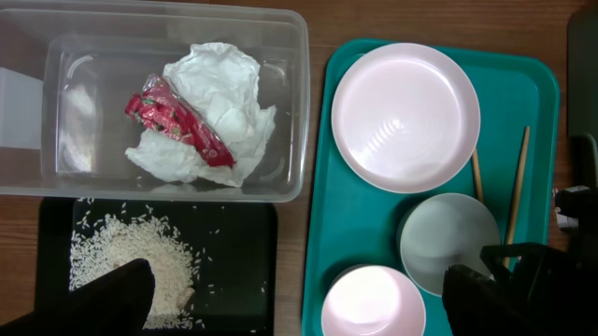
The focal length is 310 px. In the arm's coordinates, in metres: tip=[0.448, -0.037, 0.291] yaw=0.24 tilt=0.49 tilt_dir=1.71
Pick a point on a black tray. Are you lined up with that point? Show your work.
Black tray: at (235, 312)
Spot straight below the gripper: (285, 201)
Error right in the image ≈ -0.061 m
Error up in the image ≈ -0.140 m
Image right, in the arm's axes = (cos(yaw), sin(yaw)) = (cos(0.24), sin(0.24)) = (0.971, 0.238)
Image up, in the arm's axes = (-sin(yaw), cos(yaw)) = (-0.238, 0.971)
Move = error right × image right + error up × image up = -0.061 × (0.971, 0.238) + (-0.140) × (-0.238, 0.971) = (-0.026, -0.150) m
Goal = tip + move = (0.448, -0.037) + (-0.026, -0.150) = (0.422, -0.187) m
Distance to move = √((-0.026)² + (-0.150)²) = 0.152 m
Lined up (within 0.02 m)? 0.152 ≥ 0.02, so no
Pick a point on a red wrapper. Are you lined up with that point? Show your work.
Red wrapper: at (159, 108)
Spot straight below the gripper: (285, 201)
Error right in the image ≈ -0.148 m
Error up in the image ≈ 0.108 m
Image right, in the arm's axes = (cos(yaw), sin(yaw)) = (cos(0.24), sin(0.24)) = (0.971, 0.238)
Image up, in the arm's axes = (-sin(yaw), cos(yaw)) = (-0.238, 0.971)
Move = error right × image right + error up × image up = -0.148 × (0.971, 0.238) + 0.108 × (-0.238, 0.971) = (-0.169, 0.070) m
Goal = tip + move = (0.448, -0.037) + (-0.169, 0.070) = (0.279, 0.033) m
Distance to move = √((-0.169)² + 0.070²) = 0.183 m
Lined up (within 0.02 m)? 0.183 ≥ 0.02, so no
